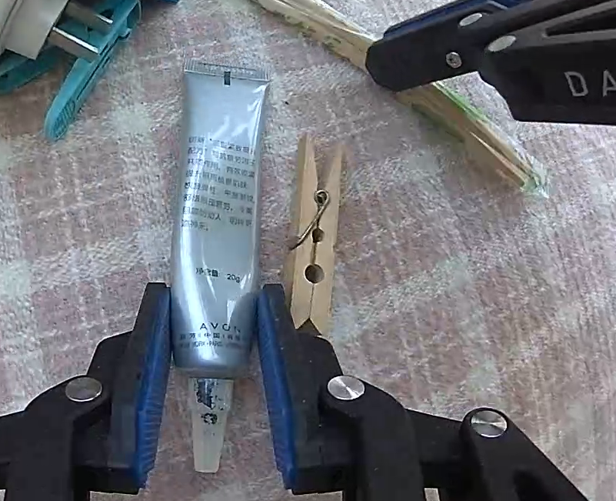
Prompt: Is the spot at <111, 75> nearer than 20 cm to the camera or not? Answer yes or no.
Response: Yes.

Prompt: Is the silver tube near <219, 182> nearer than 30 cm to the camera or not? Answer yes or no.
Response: Yes.

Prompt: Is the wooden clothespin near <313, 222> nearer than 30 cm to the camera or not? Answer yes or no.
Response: Yes.

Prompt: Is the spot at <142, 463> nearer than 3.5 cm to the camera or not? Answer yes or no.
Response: No.

